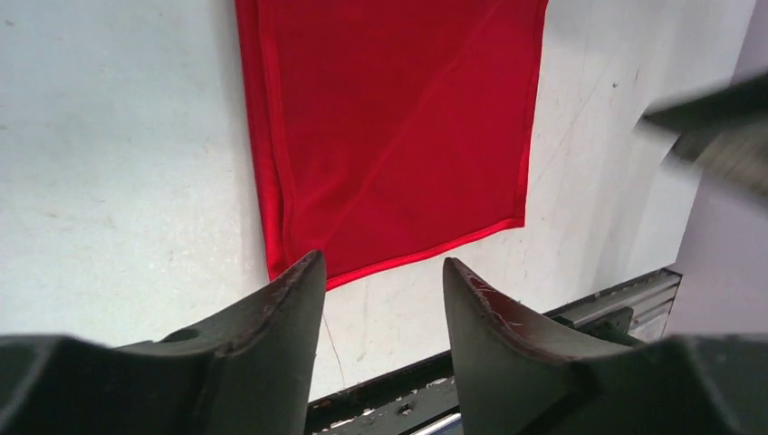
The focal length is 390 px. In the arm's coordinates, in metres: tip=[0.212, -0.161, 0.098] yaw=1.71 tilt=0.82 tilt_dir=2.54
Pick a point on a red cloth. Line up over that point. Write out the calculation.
Red cloth: at (393, 82)
Where the gripper would land: (293, 214)
Gap right in the image ≈ 0.070 m
Gap up in the image ≈ 0.070 m
Image right, in the arm's axes = (cos(yaw), sin(yaw)) = (cos(1.71), sin(1.71)) = (-0.139, 0.990)
Image up, in the arm's axes = (-sin(yaw), cos(yaw)) = (-0.990, -0.139)
Move = gap right * image right + gap up * image up = 0.070 * (-0.139, 0.990) + 0.070 * (-0.990, -0.139) = (-0.079, 0.060) m
New position = tip + move = (0.212, -0.161) + (-0.079, 0.060) = (0.133, -0.101) m
Length of the move = sqrt((-0.079)^2 + 0.060^2) = 0.099 m
Lined up before the move (within 0.02 m)? 0.099 >= 0.02, so no
